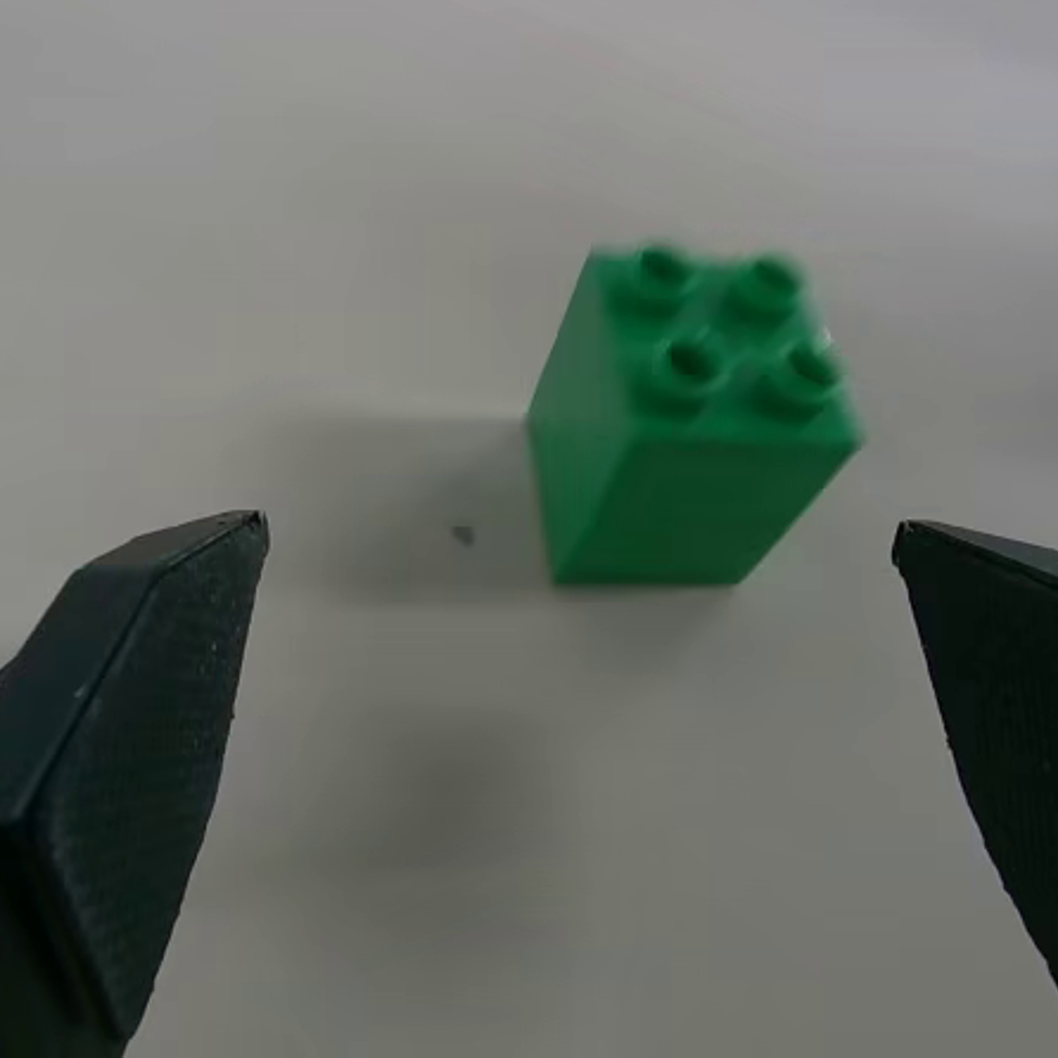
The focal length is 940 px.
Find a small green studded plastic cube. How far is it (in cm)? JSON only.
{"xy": [691, 416], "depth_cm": 11.9}
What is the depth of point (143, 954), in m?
0.07
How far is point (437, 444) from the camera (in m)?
0.15
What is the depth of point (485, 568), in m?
0.14
